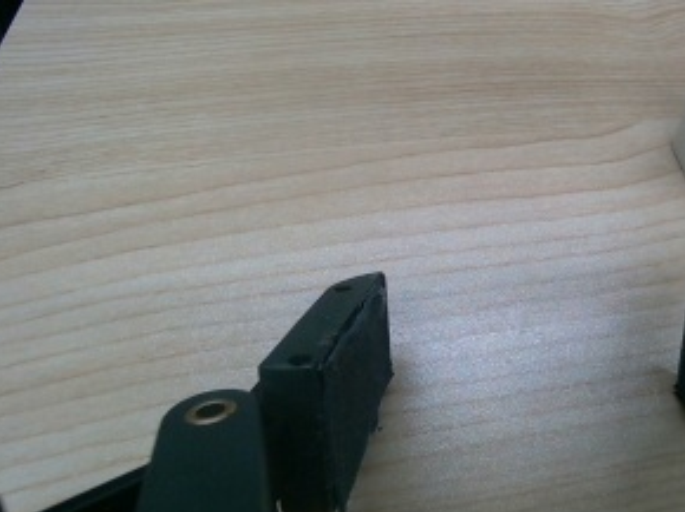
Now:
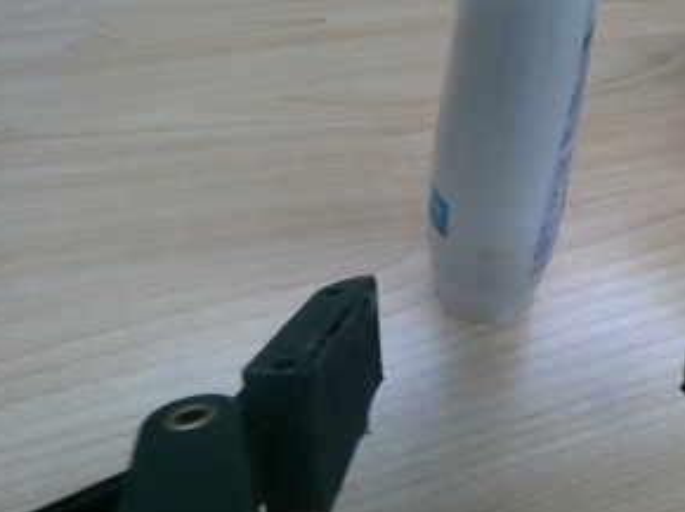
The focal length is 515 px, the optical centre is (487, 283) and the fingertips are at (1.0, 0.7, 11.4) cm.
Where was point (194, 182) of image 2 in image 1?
[377, 31]
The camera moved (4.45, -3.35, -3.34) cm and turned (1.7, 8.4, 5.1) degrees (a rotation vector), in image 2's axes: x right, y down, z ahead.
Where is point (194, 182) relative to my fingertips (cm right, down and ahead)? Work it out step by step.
Match in image 1: (377, 31)
Lens distortion: small
Without the rotation = (377, 31) rotated by (-1.7, -8.4, -5.1) degrees = (275, 53)
Disparity in y = 53 − 182 = -129 px
Pixels from centre = 53 − 283 = -230 px
Depth = (focal length × move down − pixels from centre × move ahead) ÷ disparity = (515 × (-3.35) − (-230) × (-3.34)) ÷ (-129) = (-1725.25 − 768.2) ÷ (-129) = -2493.45 ÷ (-129) = 19.3 cm
Right of the camera = (x − centre x) × depth ÷ focal length = (194 − 487) × 19.3 ÷ 515 = -11.0 cm
Down from the camera = (y − centre y) × depth ÷ focal length = (182 − 283) × 19.3 ÷ 515 = -3.8 cm
From the fingertips = (right, down, depth) − fingertips = (-11.0, -3.8, 19.3) − (1.0, 0.7, 11.4) = (-12.0, -4.5, 7.9) cm
Is that point where the fingertips would close? no
